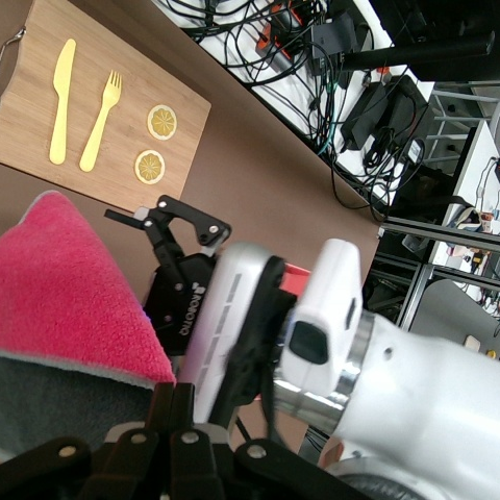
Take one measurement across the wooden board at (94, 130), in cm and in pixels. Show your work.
Real size: about 24.6 cm
Endpoints: (73, 189), (127, 43)
Size in pixels = sqrt((127 - 73)^2 + (189 - 43)^2) = 156 px
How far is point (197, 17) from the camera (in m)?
0.71
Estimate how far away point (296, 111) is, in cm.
95.5
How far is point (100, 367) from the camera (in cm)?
17.5
